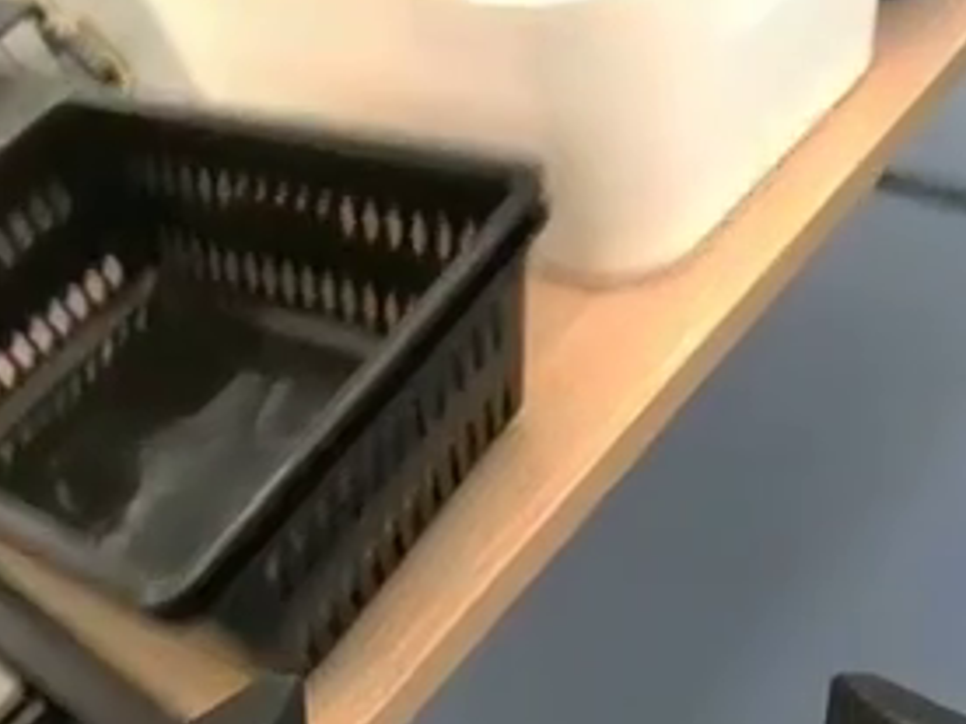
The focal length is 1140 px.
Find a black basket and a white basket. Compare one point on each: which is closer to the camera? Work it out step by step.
Black basket: pixel (162, 358), depth ≈ 30.2 cm
White basket: pixel (645, 61), depth ≈ 23.4 cm
Comparison: 23.4 < 30.2
Answer: white basket
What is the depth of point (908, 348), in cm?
45.3
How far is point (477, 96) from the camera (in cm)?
25.1
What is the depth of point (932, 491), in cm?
40.6
